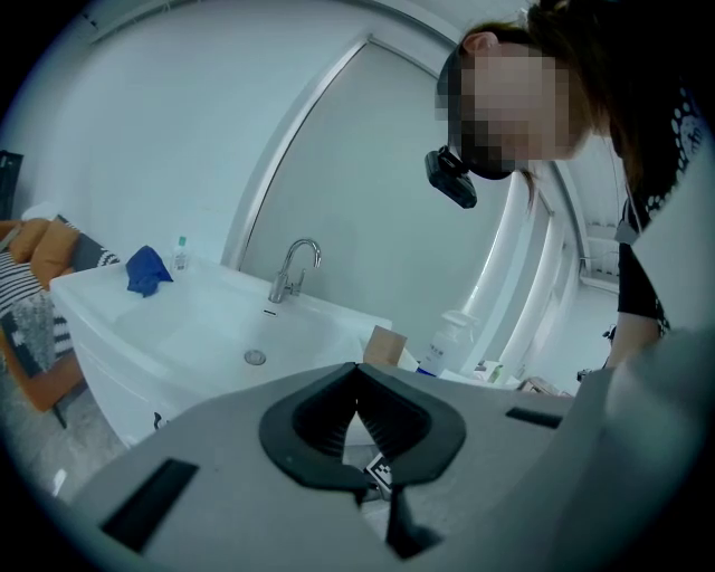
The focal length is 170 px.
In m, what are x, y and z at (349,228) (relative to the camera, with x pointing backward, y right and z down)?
(-0.829, -0.035, -0.281)

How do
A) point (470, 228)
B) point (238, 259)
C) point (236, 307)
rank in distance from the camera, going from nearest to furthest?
1. point (236, 307)
2. point (238, 259)
3. point (470, 228)

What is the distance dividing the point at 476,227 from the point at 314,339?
1304 mm

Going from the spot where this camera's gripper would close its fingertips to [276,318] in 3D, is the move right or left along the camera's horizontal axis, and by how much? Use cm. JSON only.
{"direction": "left", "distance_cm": 27.9}

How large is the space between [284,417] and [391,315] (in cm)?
101.7

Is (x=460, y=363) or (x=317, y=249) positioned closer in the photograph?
(x=317, y=249)

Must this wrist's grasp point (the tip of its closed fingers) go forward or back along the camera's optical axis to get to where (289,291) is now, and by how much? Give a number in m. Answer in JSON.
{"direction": "forward", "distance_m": 0.496}

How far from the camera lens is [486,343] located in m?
1.145

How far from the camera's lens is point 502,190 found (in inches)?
42.07

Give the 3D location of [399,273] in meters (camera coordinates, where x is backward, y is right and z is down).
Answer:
(-0.968, 0.253, -0.064)

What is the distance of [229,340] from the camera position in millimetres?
441

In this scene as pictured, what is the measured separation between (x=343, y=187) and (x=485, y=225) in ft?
3.645

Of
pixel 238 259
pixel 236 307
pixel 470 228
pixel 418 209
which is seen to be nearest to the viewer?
pixel 236 307

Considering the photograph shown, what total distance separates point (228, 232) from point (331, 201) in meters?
0.480

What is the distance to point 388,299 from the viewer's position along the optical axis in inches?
39.03

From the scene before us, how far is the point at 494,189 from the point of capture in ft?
3.412

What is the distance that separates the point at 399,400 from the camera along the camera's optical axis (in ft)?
0.221

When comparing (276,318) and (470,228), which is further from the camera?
(470,228)

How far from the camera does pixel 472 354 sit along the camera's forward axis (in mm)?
1119

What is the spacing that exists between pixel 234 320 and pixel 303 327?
234mm

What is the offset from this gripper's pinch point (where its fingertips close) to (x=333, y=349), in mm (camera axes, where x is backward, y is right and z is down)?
(-460, -87, 176)

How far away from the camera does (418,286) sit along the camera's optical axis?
1.030 m

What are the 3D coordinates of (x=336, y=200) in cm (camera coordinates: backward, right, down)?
(-77.9, -9.4, -41.1)

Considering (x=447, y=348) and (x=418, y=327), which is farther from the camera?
(x=418, y=327)

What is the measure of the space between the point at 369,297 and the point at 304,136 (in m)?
0.920

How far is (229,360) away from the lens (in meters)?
0.395

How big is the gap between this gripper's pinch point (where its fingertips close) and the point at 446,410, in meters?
0.063
